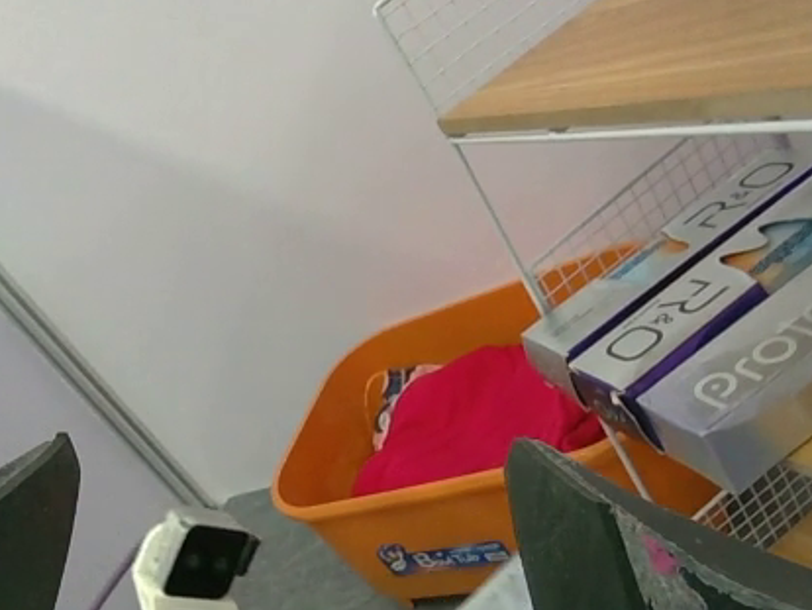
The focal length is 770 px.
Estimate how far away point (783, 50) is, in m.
0.228
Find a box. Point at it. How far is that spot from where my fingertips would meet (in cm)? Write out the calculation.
Where the fingertips would meet: pixel (289, 459), depth ≈ 14.9 cm
Box: pixel (703, 224), depth ≈ 42.0 cm
Forward = object depth - fingertip depth = 42.0 - 14.9 = 27.1 cm
Right of the fingertips ≈ 22.5 cm
Down from the fingertips ≈ -9.2 cm
Total distance = √(forward² + right² + down²) = √(27.1² + 22.5² + (-9.2)²) = 36.4 cm
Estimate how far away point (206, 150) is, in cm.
79.9
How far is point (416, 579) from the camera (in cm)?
68.5
